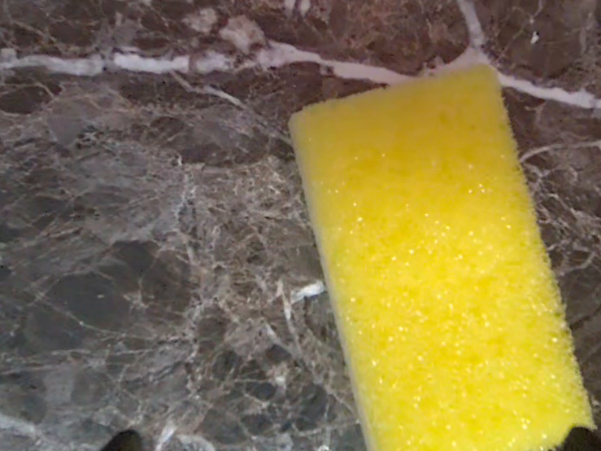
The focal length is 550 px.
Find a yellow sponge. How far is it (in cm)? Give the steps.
Position in the image: (458, 347)
Opposite edges: (335, 314), (546, 257)
Size in the image = √((546 - 335)² + (314 - 257)²) = 219 px
True size ≈ 6.9 cm
Depth = focal length × true size / size in the image = 550 × 6.9 / 219 = 17.3 cm
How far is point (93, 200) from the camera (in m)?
0.17
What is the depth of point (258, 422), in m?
0.17
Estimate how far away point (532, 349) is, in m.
0.17
